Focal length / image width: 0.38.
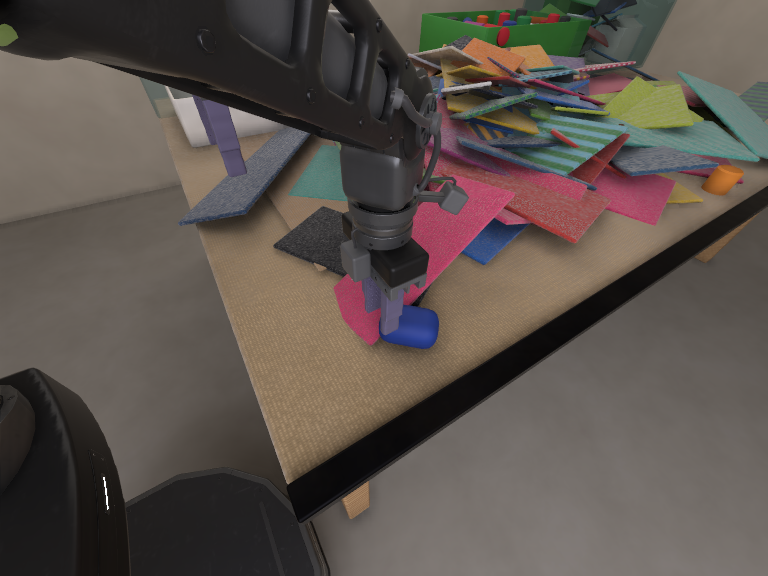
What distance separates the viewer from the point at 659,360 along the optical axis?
1.338m

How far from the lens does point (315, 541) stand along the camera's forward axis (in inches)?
30.88

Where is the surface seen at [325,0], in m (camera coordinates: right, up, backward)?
(-0.021, 0.103, -0.112)

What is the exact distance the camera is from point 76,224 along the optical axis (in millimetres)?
1870

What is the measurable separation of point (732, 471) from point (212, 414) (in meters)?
1.793

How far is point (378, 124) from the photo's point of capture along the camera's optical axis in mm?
181

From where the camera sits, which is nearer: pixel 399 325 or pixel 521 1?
pixel 399 325

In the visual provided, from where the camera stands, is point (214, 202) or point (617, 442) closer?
point (214, 202)

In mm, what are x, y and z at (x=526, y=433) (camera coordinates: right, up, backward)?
(507, -517, -1116)

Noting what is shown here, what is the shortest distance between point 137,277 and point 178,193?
822 millimetres

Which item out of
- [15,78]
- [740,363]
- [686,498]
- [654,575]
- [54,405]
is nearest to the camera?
[54,405]

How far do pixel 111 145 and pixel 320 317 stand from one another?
7.392 feet

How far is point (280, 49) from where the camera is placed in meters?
0.113

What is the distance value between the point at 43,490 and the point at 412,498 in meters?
0.925

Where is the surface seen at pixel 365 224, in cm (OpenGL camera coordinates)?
(-1.8, 6.0, -29.9)

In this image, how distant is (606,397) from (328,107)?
148.7 centimetres

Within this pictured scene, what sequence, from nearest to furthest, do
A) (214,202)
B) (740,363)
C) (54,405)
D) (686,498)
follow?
(54,405)
(214,202)
(686,498)
(740,363)

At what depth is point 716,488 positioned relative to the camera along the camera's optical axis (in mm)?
1015

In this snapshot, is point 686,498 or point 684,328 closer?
point 686,498

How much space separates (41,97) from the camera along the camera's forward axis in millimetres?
1627

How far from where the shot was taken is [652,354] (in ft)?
4.455

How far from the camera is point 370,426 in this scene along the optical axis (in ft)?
1.312

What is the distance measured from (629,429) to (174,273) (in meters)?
2.106
